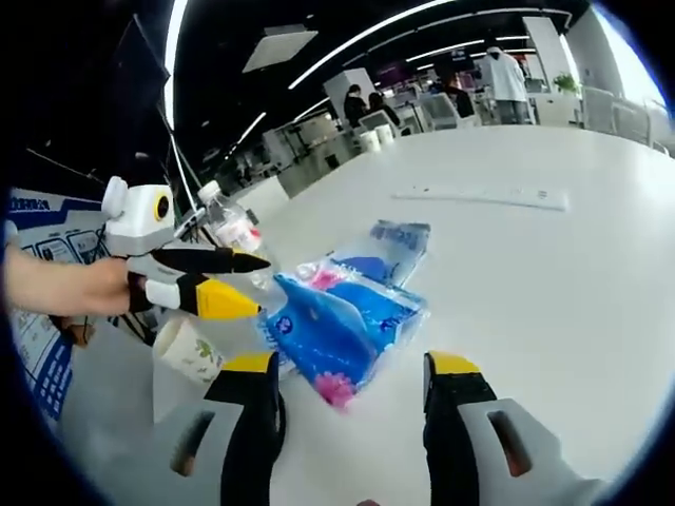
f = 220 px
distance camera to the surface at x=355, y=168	0.70 m.
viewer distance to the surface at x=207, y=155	3.80 m.
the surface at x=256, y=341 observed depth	0.24 m.
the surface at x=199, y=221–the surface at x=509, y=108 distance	2.78 m.
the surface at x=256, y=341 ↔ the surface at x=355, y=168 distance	0.63 m.
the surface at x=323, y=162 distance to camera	4.50 m.
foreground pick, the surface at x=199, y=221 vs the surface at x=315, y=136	The surface at x=199, y=221.
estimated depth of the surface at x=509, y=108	1.49 m.
